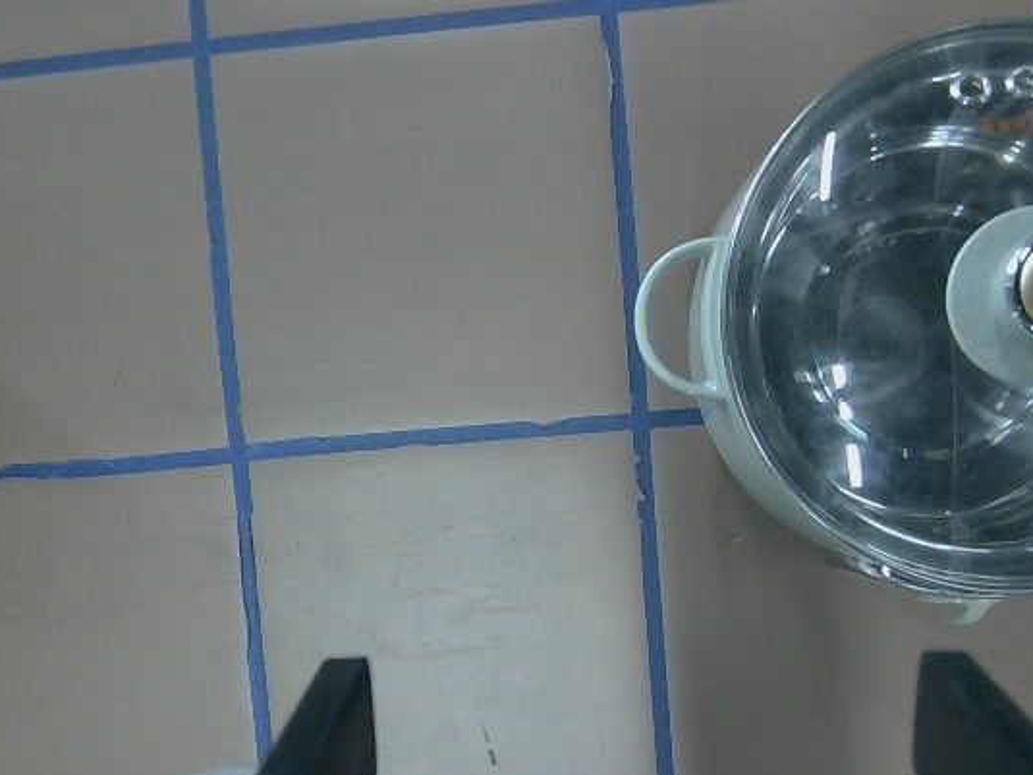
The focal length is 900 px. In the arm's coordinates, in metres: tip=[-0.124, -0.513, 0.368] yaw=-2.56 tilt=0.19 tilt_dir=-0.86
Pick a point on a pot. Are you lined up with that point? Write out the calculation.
Pot: at (873, 314)
Going straight down, the gripper lands at: (629, 514)
Gap right in the picture ≈ 0.129 m
Gap up in the picture ≈ 0.108 m
Picture right, in the arm's axes = (cos(yaw), sin(yaw)) = (cos(-2.56), sin(-2.56)) = (-0.836, -0.549)
Picture up, in the arm's axes = (-sin(yaw), cos(yaw)) = (0.549, -0.836)
Move = gap right × picture right + gap up × picture up = 0.129 × (-0.836, -0.549) + 0.108 × (0.549, -0.836) = (-0.049, -0.161) m
New position = tip + move = (-0.124, -0.513) + (-0.049, -0.161) = (-0.173, -0.674) m
Distance to move = √((-0.049)² + (-0.161)²) = 0.168 m
Lined up (within 0.02 m)? 0.168 ≥ 0.02, so no
